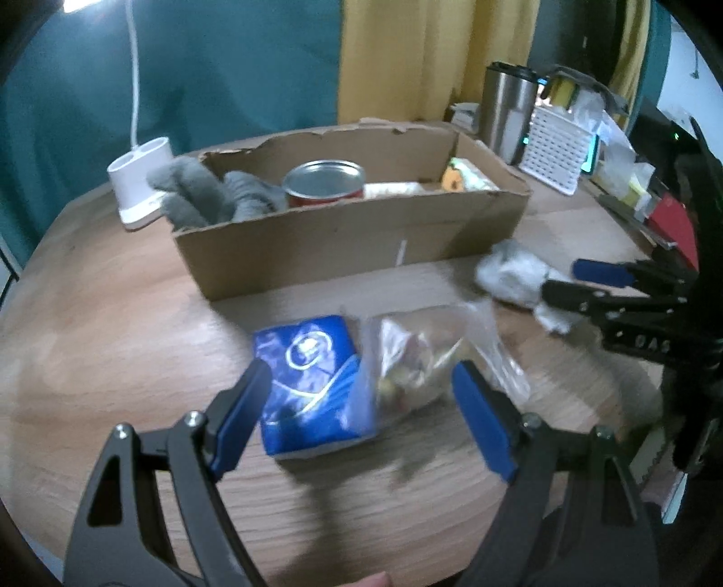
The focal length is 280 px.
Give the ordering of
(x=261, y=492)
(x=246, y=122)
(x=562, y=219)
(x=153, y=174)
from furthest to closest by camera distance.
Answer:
(x=246, y=122) → (x=562, y=219) → (x=153, y=174) → (x=261, y=492)

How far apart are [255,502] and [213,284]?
13.7 centimetres

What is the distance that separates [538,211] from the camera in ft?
0.927

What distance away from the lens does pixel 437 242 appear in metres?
0.197

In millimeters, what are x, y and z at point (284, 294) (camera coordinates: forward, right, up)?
(188, -53, -2)

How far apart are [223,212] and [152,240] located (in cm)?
13.3

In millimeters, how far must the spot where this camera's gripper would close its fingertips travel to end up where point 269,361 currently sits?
49

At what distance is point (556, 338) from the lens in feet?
0.555

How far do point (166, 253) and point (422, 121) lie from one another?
53.7cm

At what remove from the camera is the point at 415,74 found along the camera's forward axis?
392 mm

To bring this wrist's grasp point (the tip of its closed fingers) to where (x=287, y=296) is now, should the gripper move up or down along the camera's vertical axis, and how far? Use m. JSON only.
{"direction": "up", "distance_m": 0.031}

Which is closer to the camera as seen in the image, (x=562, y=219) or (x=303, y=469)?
(x=303, y=469)

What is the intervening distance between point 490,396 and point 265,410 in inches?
3.89

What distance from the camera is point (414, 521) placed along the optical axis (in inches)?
3.90

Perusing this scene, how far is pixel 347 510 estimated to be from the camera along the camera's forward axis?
4.06 inches

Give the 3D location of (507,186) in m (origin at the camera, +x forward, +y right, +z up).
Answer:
(0.205, 0.129, 0.092)

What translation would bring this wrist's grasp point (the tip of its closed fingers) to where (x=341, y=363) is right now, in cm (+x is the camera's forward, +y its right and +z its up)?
(0.7, -0.9, -0.2)

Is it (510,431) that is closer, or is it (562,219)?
(510,431)

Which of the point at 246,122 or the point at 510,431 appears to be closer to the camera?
the point at 510,431

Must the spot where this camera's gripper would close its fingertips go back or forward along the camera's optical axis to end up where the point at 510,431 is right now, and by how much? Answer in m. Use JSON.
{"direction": "back", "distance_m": 0.067}

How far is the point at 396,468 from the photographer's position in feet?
0.389

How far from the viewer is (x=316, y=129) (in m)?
0.435

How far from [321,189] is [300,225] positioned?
3.2 cm

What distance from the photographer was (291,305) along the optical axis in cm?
18.2

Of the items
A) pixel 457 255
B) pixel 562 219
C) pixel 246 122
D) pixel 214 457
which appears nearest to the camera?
pixel 214 457

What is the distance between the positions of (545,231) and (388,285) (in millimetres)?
206

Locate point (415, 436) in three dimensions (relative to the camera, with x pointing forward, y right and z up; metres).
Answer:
(0.130, 0.029, -0.077)
